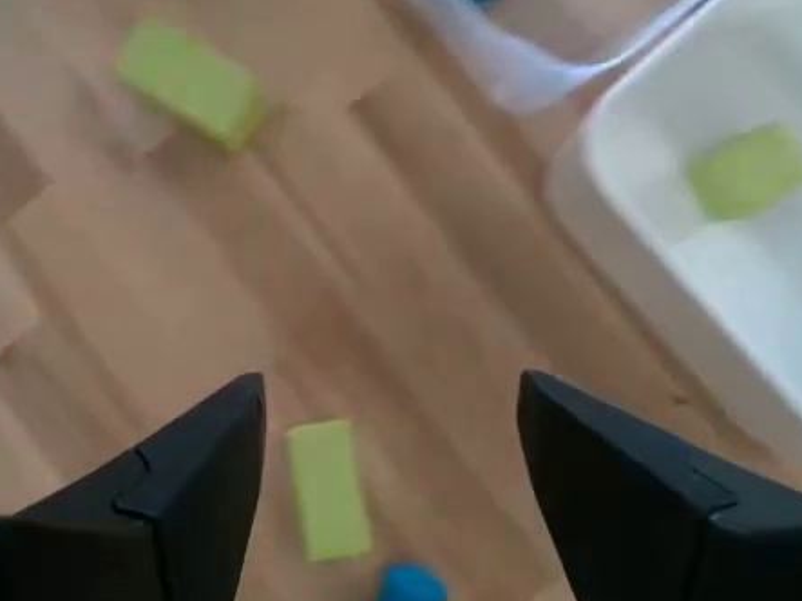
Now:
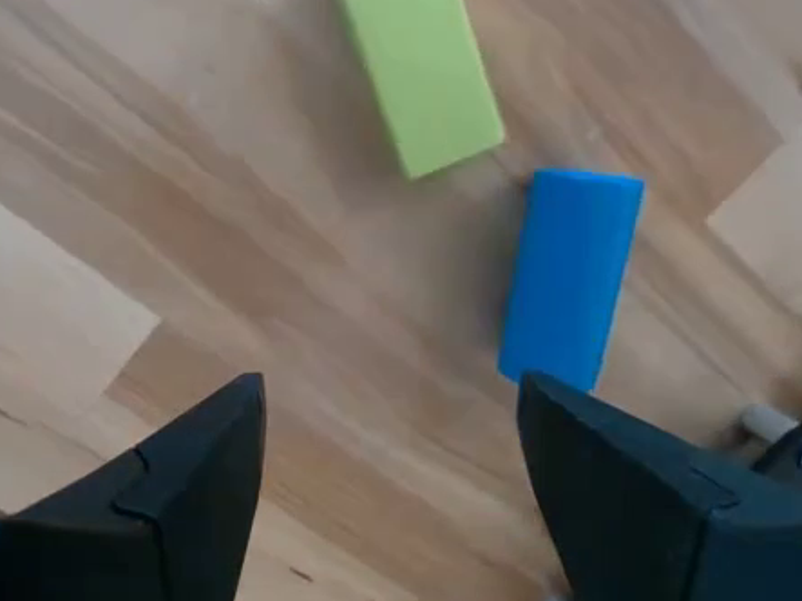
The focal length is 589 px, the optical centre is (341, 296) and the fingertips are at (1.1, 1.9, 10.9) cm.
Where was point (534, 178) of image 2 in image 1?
[388, 571]
